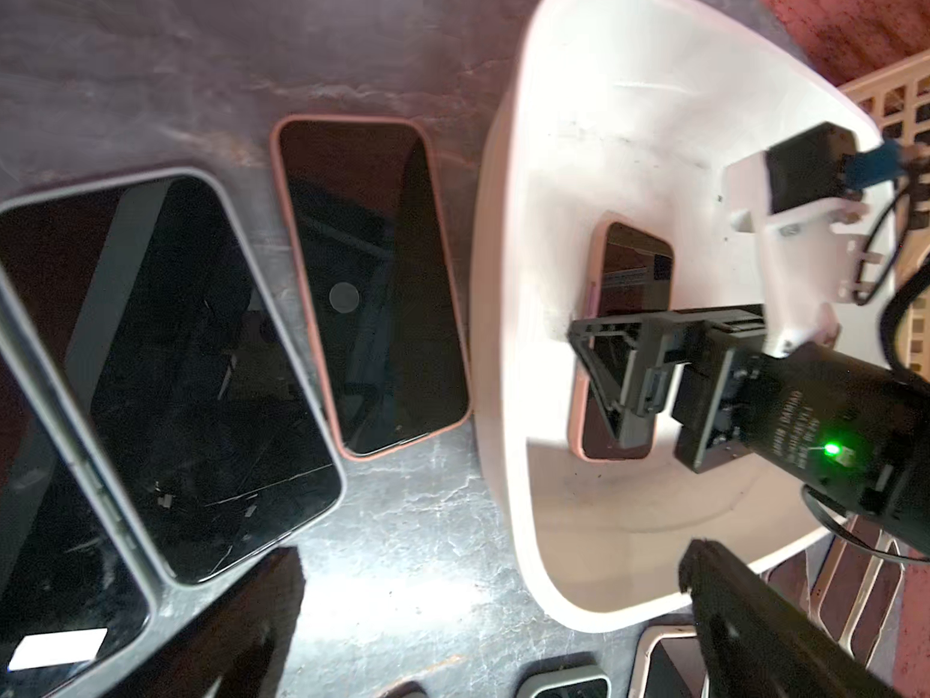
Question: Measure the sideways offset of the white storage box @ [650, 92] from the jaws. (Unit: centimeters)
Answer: Right 9.6 centimetres.

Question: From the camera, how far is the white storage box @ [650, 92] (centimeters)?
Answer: 25.0 centimetres.

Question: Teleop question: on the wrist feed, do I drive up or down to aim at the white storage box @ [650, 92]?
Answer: Up.

